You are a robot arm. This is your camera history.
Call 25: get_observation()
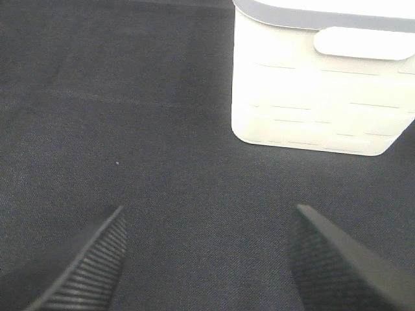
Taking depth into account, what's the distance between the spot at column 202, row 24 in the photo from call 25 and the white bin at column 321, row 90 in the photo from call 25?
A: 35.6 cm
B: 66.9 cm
A
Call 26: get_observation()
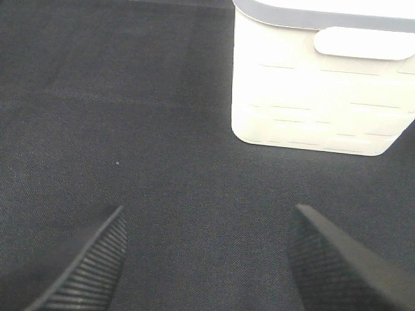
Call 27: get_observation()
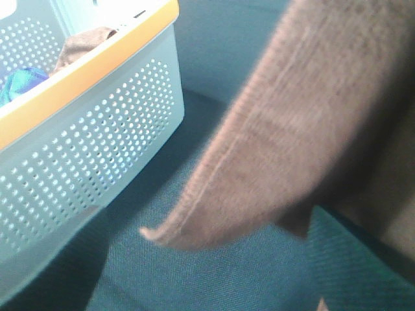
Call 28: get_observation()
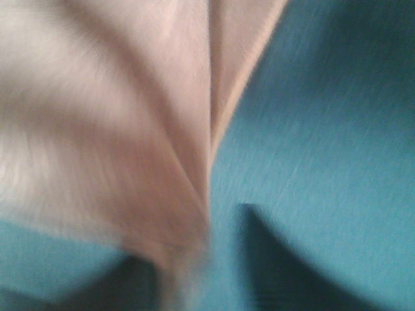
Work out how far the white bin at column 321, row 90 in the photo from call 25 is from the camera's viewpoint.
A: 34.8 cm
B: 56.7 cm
A
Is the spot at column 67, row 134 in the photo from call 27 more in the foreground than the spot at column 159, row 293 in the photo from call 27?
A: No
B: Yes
B
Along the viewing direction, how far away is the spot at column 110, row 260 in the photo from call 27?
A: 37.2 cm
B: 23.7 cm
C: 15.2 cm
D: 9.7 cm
A
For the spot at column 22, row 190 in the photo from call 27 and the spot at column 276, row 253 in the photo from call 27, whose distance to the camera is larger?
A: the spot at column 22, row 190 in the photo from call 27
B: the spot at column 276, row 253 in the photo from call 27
B
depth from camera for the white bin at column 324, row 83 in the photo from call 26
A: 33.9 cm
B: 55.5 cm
A
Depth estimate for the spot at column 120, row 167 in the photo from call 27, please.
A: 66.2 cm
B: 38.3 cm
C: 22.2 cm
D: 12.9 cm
B
